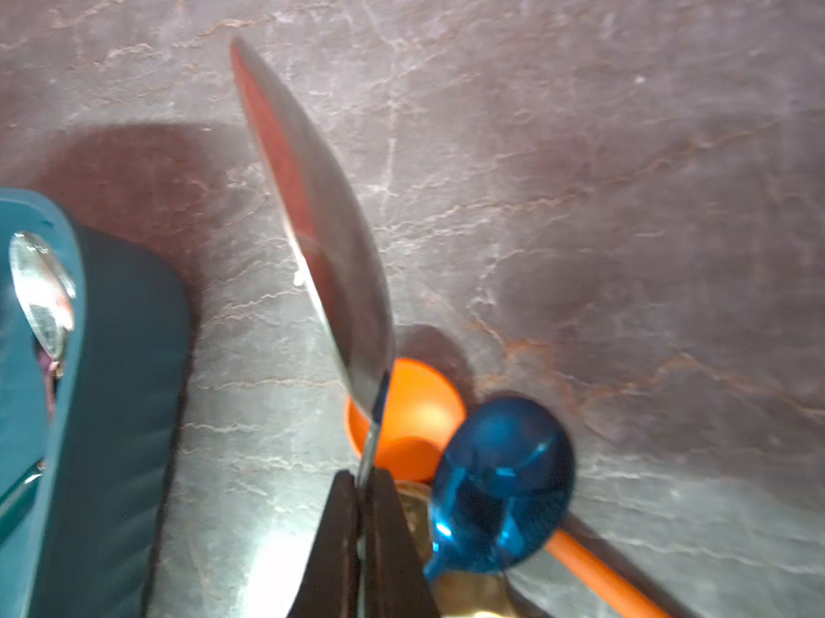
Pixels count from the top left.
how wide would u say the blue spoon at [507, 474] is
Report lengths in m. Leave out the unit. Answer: 0.05
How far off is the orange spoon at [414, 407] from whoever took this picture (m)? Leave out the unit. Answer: 0.15
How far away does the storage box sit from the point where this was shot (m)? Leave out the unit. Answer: 0.15
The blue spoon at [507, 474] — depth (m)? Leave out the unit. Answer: 0.13
